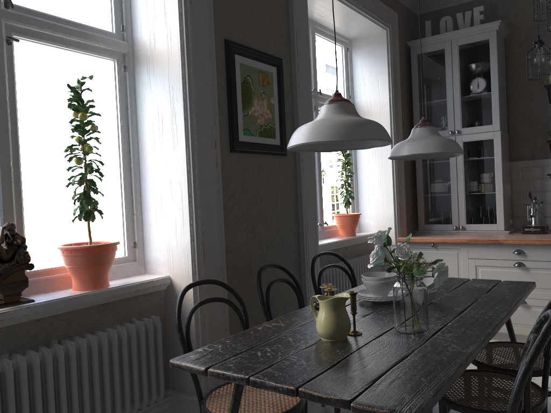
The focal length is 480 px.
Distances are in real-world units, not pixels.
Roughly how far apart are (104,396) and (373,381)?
1.30 meters

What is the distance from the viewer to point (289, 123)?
3.08 meters

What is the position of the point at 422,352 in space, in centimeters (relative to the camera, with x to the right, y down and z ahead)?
(43, 50, 164)

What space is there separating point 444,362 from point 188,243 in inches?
53.0

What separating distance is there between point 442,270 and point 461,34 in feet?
11.1

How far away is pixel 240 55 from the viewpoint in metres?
2.69

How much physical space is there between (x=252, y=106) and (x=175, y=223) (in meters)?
0.83

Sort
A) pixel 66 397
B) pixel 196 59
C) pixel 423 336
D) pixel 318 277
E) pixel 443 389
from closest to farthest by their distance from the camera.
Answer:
pixel 443 389 < pixel 423 336 < pixel 66 397 < pixel 196 59 < pixel 318 277

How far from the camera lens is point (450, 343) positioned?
171cm

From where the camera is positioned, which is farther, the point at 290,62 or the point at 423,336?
the point at 290,62

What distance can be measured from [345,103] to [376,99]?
9.62 feet

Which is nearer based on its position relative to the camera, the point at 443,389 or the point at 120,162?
the point at 443,389

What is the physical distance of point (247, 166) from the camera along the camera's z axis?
273cm

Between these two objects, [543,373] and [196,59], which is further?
[196,59]

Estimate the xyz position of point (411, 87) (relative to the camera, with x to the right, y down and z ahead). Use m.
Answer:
(1.18, -1.22, 4.87)

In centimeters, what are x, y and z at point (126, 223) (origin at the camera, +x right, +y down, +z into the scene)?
(-90, 9, 252)

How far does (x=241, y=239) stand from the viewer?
105 inches

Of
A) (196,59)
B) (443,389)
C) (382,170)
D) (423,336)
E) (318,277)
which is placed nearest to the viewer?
(443,389)

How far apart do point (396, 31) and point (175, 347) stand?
352cm

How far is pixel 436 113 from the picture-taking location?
15.1ft

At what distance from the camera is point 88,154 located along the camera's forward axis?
2206 millimetres

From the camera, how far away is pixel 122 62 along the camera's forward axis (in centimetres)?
252

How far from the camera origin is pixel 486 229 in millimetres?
4377
